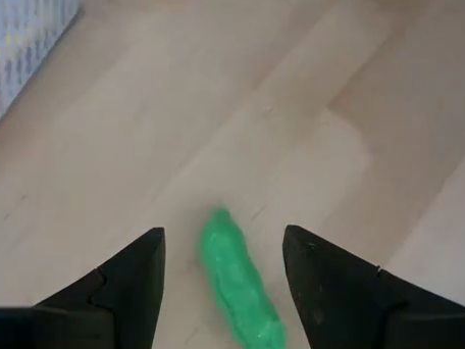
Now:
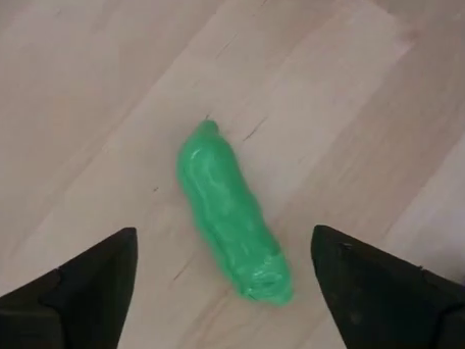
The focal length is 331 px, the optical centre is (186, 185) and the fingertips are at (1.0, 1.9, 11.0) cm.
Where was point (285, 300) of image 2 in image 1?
out of view
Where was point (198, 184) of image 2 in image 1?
[214, 258]
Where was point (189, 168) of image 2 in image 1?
[208, 246]
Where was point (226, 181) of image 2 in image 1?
[236, 256]
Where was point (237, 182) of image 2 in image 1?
[244, 257]
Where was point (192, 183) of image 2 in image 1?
[209, 257]
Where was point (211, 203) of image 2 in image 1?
[225, 275]
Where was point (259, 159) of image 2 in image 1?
[259, 239]
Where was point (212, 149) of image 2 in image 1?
[225, 229]
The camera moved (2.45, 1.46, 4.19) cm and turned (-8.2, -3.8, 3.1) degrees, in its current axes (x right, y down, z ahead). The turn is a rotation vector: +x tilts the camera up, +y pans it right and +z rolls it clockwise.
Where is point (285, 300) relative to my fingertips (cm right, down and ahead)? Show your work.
In image 1: out of view, so can't triangulate
Depth by eye ≈ 14.2 cm
Right of the camera = (x - centre x) × depth / focal length = (285 - 186) × 14.2 / 331 = 4.2 cm
Down from the camera = (y - centre y) × depth / focal length = (300 - 185) × 14.2 / 331 = 4.9 cm
Offset = (right, down, depth) - fingertips = (4.2, 4.9, 14.2) - (1.0, 1.9, 11.0) = (3.2, 3.0, 3.2) cm
Between the fingers? no
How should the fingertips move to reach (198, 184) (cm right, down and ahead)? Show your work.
In image 1: (214, 258)
Lens distortion: small
Without the rotation = (214, 258) rotated by (8.2, 3.8, -3.1) degrees = (238, 208)
Parallax in x = 238 - 198 = 40 px
Pixels from centre = 238 - 186 = 52 px
Depth = (focal length × move right - pixels from centre × move ahead) / parallax = (331 × 2.45 - 52 × 4.19) / 40 = (810.95 - 217.88) / 40 = 593.07 / 40 = 14.8 cm
Right of the camera = (x - centre x) × depth / focal length = (198 - 186) × 14.8 / 331 = 0.5 cm
Down from the camera = (y - centre y) × depth / focal length = (184 - 185) × 14.8 / 331 = 0.0 cm
Offset = (right, down, depth) - fingertips = (0.5, 0.0, 14.8) - (1.0, 1.9, 11.0) = (-0.5, -1.9, 3.8) cm
Between the fingers? no
